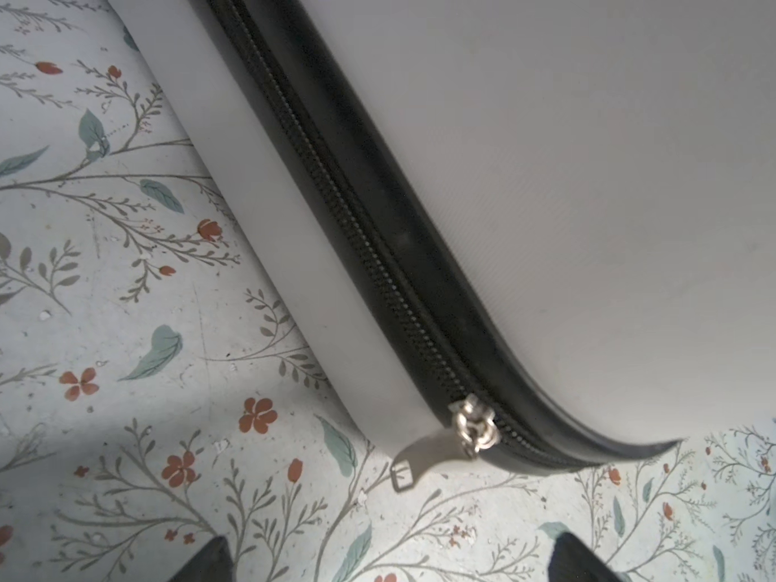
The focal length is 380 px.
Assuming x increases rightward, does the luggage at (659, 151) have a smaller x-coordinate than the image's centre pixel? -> no
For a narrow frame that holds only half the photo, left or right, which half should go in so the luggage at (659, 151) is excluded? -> left
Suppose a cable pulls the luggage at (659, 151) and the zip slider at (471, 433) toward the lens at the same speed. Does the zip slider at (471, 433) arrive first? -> no
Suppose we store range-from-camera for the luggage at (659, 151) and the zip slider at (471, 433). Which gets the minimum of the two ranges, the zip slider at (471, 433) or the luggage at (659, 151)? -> the luggage
